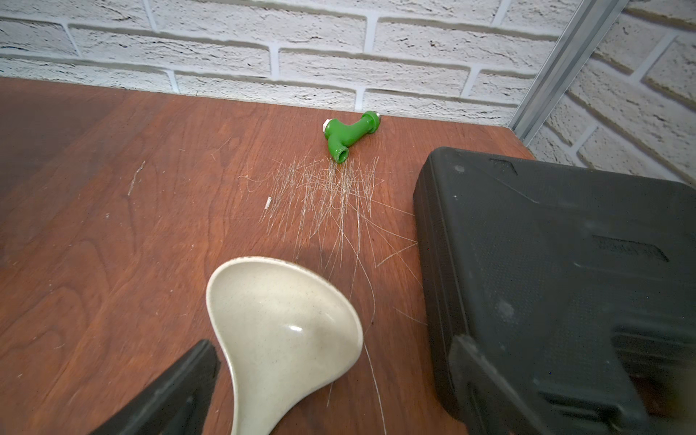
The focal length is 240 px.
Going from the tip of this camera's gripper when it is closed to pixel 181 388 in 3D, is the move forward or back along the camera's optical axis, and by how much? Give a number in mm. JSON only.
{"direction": "back", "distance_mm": 26}

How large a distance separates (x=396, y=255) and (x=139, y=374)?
193 millimetres

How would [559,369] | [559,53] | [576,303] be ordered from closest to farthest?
1. [559,369]
2. [576,303]
3. [559,53]

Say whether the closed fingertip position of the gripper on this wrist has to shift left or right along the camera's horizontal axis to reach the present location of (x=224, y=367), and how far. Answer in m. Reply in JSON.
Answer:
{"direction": "left", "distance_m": 0.070}

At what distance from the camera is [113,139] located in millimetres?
296

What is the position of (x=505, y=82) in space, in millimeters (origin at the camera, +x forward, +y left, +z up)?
(403, -279, 202)

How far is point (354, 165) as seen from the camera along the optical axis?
29.5cm

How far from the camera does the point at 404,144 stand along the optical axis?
1.103 feet

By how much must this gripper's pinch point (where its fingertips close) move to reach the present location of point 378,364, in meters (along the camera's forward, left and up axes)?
(0.063, -0.027, -0.041)

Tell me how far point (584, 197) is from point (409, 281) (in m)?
0.152

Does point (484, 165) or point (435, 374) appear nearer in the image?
point (435, 374)

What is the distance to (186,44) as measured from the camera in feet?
1.212

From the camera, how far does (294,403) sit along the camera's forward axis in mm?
132

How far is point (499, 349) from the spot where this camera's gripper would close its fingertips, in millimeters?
78

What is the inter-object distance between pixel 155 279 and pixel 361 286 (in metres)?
0.158

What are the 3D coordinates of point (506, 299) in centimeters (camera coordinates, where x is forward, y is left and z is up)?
(13.0, -9.0, -4.3)

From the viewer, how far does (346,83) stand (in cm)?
40.1

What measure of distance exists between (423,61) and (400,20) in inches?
2.58

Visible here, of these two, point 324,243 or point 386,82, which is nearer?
point 324,243

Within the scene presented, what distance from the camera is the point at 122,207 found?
23.0 centimetres

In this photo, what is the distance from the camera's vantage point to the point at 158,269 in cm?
19.2

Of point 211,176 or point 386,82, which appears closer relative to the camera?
point 211,176

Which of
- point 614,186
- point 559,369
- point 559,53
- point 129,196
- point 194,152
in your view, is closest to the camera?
point 559,369

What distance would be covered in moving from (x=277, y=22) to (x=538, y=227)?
392mm

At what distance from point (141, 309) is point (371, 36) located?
408mm

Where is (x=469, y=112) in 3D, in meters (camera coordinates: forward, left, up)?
(0.432, -0.235, 0.168)

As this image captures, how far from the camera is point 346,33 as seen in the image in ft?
1.177
